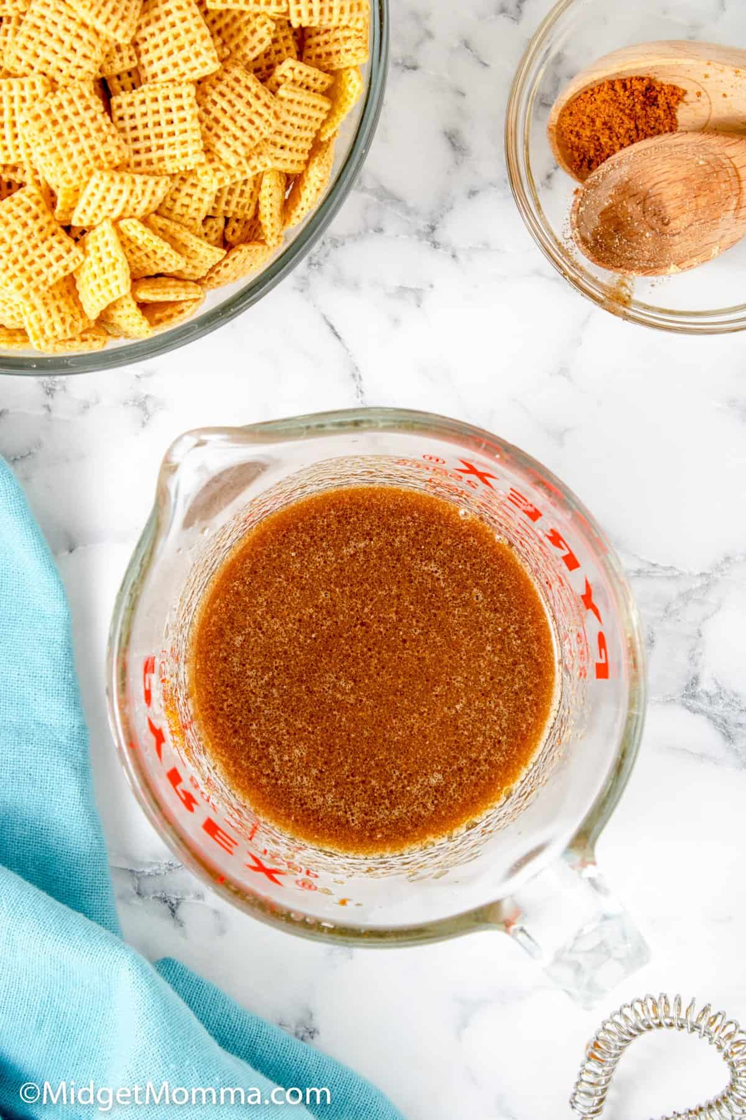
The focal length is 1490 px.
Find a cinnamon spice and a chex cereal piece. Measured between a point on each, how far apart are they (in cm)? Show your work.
Cinnamon spice: at (615, 119), depth ≈ 36.5 cm
Chex cereal piece: at (72, 135), depth ≈ 31.5 cm
Gap across the image ≈ 12.4 cm
Depth gap = 36.5 − 31.5 = 5.0 cm
Total distance = √(gap across the image² + depth gap²) = √(12.4² + 5.0²) = 13.4 cm
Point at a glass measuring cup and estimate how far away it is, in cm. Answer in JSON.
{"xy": [515, 834], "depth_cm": 36.4}
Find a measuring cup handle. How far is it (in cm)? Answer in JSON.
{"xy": [577, 929], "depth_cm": 33.2}
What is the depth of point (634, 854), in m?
0.393
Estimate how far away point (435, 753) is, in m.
0.367
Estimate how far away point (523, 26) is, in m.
0.376
